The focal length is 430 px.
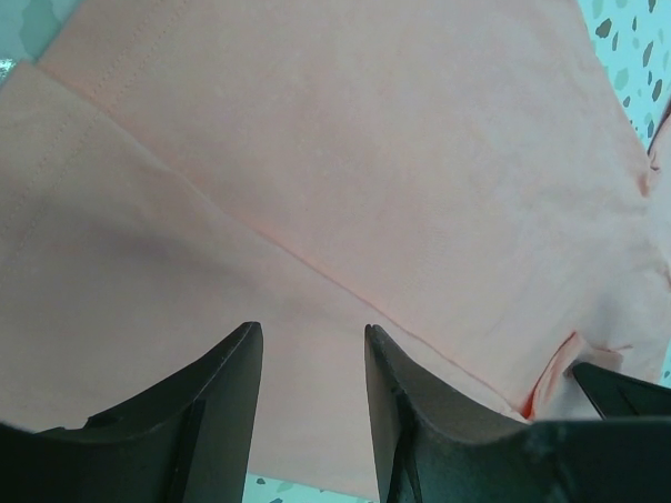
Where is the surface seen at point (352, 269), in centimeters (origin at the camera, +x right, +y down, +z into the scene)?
(0.9, 1.0, 23.3)

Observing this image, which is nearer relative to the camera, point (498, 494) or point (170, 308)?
point (498, 494)

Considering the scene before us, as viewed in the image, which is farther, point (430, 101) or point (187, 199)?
point (430, 101)

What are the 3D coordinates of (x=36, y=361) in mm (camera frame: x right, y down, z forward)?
(-112, 41, 159)

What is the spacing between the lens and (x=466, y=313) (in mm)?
298

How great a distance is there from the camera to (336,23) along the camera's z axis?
0.638ft

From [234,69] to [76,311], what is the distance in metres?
0.11

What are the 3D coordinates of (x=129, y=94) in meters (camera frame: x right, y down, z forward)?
(-0.075, -0.057, 0.157)

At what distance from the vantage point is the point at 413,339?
0.27 m

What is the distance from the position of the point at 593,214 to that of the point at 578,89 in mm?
111

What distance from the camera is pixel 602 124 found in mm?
338

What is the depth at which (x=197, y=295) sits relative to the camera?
0.19m

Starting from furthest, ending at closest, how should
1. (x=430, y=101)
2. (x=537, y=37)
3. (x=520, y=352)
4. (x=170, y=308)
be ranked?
(x=520, y=352)
(x=537, y=37)
(x=430, y=101)
(x=170, y=308)

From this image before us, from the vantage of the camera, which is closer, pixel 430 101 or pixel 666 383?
pixel 430 101

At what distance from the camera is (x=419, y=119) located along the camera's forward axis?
0.23m

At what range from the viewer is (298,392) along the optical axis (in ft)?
0.76

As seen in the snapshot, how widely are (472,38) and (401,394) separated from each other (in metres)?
0.23

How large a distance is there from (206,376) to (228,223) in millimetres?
105

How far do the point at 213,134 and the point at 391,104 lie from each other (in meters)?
0.09

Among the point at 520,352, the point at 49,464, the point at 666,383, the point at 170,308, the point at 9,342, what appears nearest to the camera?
the point at 49,464

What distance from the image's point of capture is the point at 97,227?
16.0 centimetres

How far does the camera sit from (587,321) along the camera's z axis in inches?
16.02

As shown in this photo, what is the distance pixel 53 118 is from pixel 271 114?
81mm
